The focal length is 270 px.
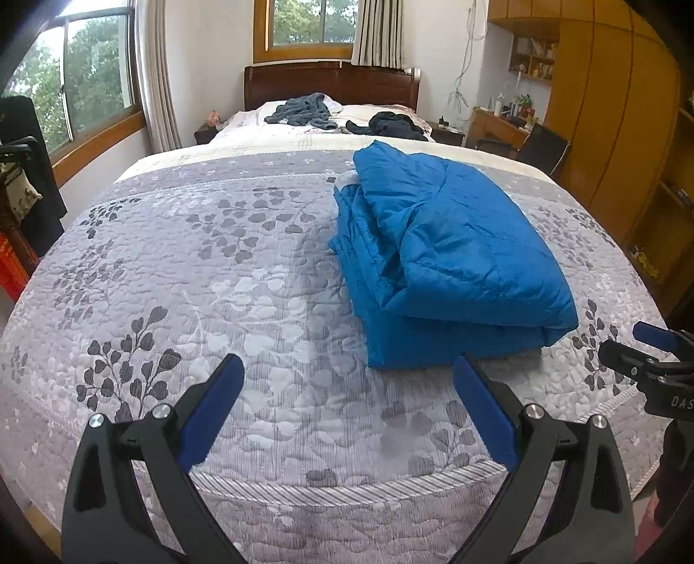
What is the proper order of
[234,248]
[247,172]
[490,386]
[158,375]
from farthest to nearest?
1. [247,172]
2. [234,248]
3. [158,375]
4. [490,386]

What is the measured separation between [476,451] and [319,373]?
0.531ft

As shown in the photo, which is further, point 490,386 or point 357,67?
point 357,67

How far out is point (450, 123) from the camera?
8.148 feet

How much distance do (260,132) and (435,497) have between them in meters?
2.089

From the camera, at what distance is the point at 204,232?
13.98 inches

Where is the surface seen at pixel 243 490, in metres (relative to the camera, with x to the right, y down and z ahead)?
(-0.084, 0.163, 0.151)

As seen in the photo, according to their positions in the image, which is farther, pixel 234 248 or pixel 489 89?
pixel 489 89

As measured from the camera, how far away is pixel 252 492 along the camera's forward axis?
5.96 inches

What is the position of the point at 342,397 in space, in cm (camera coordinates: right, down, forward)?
(-0.6, 9.8, 21.7)

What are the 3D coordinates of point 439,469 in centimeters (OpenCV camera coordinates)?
(7.5, 15.3, 17.3)

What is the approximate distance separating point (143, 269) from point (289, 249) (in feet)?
0.722

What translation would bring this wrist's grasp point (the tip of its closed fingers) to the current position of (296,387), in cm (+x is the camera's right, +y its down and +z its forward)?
(-4.6, 5.6, 8.9)

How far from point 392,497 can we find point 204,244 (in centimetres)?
37.4

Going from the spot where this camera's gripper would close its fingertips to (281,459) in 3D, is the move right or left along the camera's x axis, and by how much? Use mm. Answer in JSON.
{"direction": "left", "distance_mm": 54}

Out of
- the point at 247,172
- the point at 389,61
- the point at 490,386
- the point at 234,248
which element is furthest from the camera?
the point at 389,61

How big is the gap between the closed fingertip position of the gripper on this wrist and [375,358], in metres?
0.084

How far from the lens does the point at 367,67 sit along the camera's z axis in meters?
1.986

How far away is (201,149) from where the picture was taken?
62.2 centimetres

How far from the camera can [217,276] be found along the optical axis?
299 millimetres

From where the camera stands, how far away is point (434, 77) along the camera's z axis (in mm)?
2113

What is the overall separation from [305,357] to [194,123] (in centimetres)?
303.6

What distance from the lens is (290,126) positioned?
5.747 feet

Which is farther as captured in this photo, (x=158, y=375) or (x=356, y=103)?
(x=356, y=103)

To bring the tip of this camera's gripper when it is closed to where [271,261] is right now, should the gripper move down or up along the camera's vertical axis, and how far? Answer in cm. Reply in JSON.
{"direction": "up", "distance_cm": 6.3}

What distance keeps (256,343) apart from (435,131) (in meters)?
2.687

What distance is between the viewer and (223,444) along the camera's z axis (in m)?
0.176
